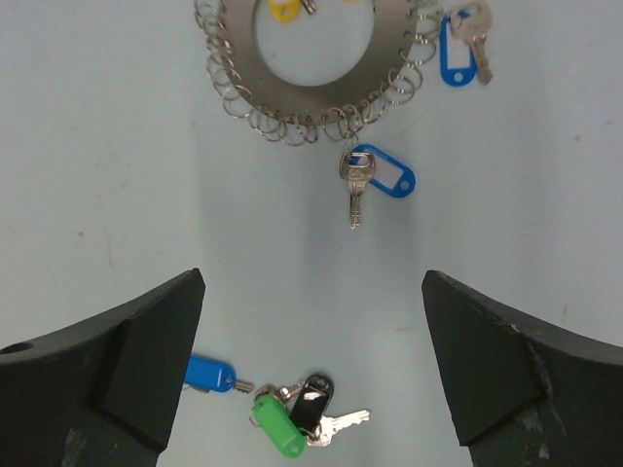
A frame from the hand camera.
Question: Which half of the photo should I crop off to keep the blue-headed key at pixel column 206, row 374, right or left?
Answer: right

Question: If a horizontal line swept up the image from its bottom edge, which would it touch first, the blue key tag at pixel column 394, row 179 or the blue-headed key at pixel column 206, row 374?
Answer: the blue-headed key

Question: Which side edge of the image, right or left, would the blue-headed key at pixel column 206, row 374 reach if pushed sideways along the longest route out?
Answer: right

